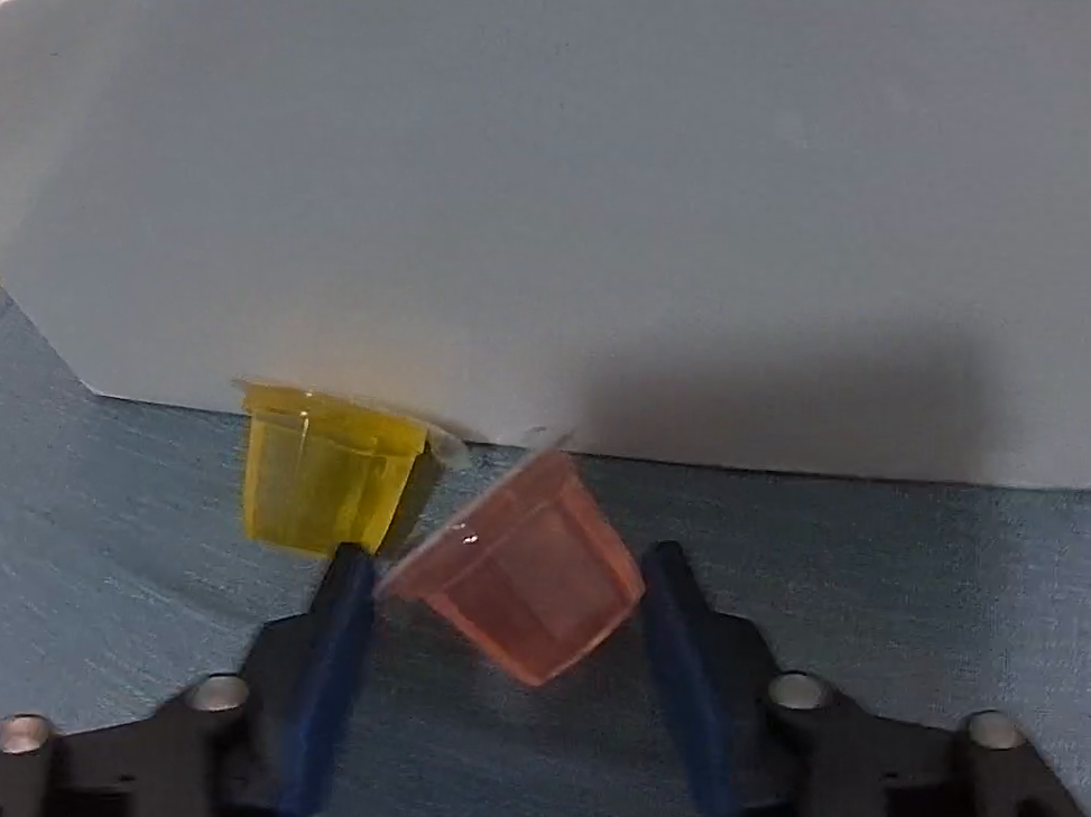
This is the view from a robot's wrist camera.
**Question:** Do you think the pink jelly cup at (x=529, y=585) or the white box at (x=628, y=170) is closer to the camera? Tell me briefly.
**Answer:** Going with the white box.

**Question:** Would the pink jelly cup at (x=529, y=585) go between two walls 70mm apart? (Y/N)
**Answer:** Y

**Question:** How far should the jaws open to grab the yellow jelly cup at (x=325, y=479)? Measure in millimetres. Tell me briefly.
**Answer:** 33mm

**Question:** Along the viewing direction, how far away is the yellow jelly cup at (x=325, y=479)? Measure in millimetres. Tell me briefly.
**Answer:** Close to 134mm.

